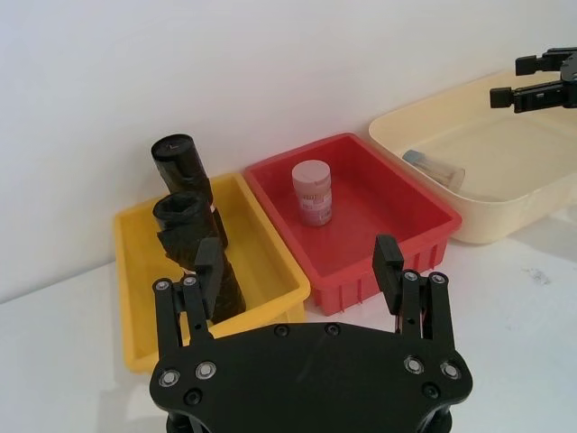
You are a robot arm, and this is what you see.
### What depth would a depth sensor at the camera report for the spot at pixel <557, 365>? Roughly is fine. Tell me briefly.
Maybe 0.33m.

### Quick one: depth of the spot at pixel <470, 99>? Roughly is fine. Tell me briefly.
About 0.62m.

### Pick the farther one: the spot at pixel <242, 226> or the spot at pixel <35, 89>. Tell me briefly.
the spot at pixel <242, 226>

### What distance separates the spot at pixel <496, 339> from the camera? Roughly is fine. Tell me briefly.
About 0.35m from the camera.

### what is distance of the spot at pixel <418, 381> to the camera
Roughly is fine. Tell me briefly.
Its depth is about 0.10m.

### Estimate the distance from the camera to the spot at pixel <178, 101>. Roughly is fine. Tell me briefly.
0.41m from the camera.

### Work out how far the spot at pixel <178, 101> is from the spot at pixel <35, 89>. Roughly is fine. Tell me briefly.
roughly 0.14m

